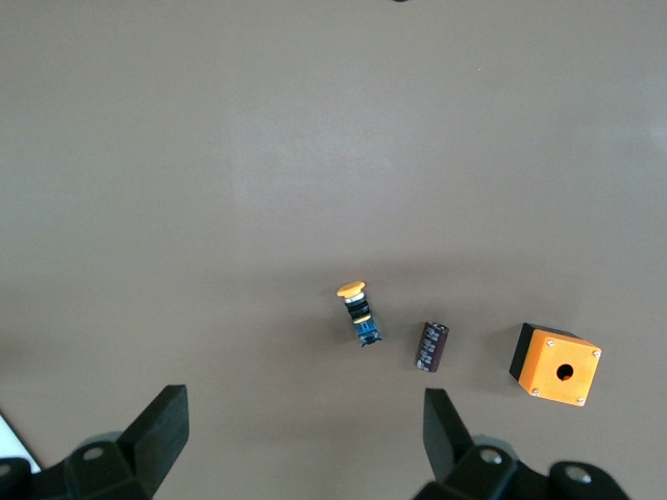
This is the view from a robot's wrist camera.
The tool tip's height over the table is 382 mm.
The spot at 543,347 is 61 mm above the table.
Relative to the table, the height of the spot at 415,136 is 0 mm.
